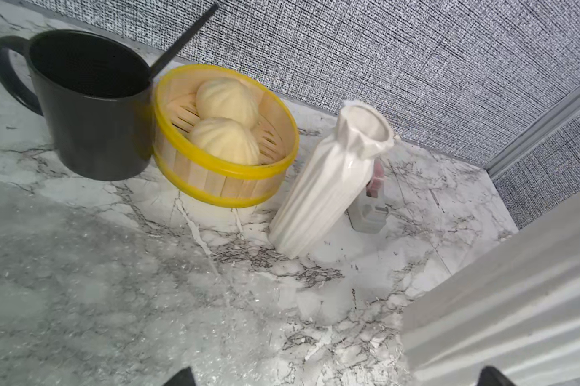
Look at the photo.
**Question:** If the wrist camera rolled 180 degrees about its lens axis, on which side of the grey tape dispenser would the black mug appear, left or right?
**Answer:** Right.

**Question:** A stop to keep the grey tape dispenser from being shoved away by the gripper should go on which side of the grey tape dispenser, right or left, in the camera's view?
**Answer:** Right.

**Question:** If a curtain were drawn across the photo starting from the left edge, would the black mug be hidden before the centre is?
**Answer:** Yes.

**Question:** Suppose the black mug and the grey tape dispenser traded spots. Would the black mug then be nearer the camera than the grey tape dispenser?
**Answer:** No.

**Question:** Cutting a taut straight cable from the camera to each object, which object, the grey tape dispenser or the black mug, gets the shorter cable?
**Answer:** The black mug.

